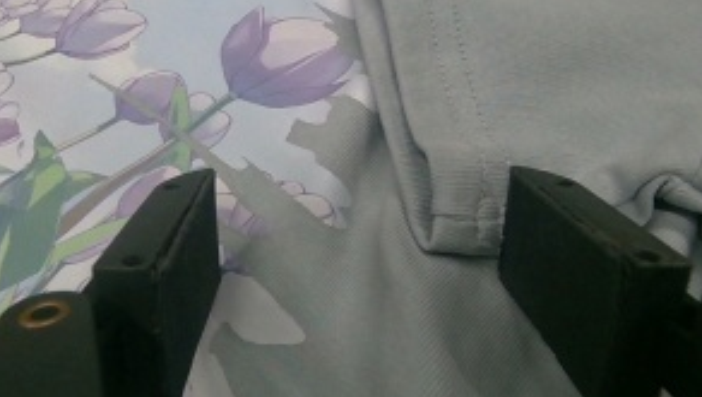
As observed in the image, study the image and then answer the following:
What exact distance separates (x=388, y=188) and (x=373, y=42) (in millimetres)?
40

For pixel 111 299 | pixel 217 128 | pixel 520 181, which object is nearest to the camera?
pixel 111 299

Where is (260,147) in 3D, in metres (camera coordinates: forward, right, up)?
(0.119, -0.021, 0.012)

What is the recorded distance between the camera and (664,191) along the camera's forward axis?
3.66 inches

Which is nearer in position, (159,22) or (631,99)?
(631,99)

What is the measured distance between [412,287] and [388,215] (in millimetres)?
15

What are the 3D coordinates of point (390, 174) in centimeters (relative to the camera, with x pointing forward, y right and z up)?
(10.5, 0.8, 0.5)

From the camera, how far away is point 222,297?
10.2 cm

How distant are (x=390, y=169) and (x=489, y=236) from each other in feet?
0.08

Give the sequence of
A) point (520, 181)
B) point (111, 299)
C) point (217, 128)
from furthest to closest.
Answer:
point (217, 128) > point (520, 181) > point (111, 299)

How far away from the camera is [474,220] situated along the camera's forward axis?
3.58 inches

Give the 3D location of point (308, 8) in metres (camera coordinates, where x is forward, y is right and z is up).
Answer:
(0.142, -0.012, 0.053)

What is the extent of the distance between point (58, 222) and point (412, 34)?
8.6 centimetres

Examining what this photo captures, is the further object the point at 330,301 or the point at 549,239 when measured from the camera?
the point at 330,301

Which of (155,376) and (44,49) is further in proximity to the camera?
(44,49)

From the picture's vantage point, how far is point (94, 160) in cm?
11.5

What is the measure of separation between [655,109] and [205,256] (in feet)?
0.29

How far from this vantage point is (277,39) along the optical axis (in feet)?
0.45

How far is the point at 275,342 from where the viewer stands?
9.8 cm

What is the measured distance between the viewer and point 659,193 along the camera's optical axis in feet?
0.31

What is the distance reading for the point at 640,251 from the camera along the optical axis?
6.7cm

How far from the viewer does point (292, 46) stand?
134mm

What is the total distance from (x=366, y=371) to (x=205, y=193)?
0.142 feet
